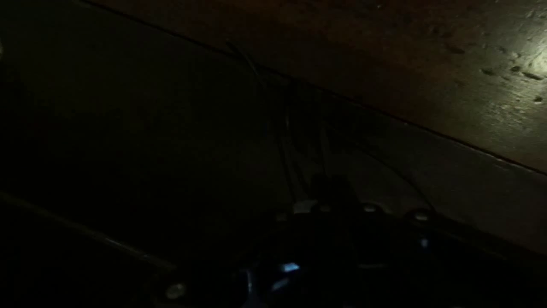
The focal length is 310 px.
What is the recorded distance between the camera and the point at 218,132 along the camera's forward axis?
11.54 inches

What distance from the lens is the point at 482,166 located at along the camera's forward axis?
259 millimetres

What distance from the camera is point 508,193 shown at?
0.260 m

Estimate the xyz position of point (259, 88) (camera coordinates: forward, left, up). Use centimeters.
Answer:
(27.7, 1.3, 5.9)

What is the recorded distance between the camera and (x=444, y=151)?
0.860 ft

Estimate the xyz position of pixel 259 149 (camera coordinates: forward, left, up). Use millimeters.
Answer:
(290, 14, 6)

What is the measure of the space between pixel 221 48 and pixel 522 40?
0.235 metres

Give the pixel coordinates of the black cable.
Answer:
(407, 180)

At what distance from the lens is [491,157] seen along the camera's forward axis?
0.842 ft

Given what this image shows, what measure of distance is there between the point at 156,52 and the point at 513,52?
11.54 inches

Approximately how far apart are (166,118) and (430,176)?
0.802ft

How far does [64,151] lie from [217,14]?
216mm

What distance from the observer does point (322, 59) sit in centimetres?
26.2

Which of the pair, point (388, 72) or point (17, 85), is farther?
point (17, 85)

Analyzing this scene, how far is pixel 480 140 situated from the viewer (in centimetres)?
25.5

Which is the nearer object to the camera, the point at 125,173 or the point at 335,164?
the point at 335,164

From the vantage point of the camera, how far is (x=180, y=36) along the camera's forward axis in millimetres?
279
